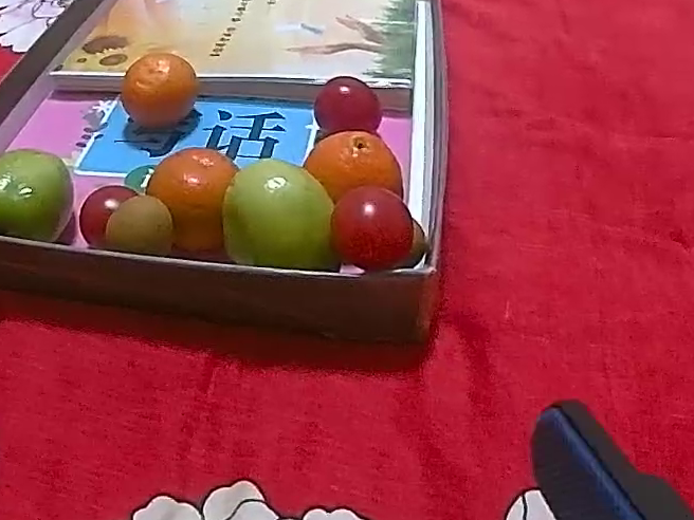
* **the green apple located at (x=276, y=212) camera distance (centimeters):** 22.3
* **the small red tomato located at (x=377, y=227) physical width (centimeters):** 2.8
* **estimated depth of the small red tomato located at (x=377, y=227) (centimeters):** 21.1
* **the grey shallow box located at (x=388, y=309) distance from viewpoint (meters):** 0.219
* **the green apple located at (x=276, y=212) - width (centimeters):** 3.8
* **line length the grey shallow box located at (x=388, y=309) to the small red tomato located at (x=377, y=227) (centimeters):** 3.0
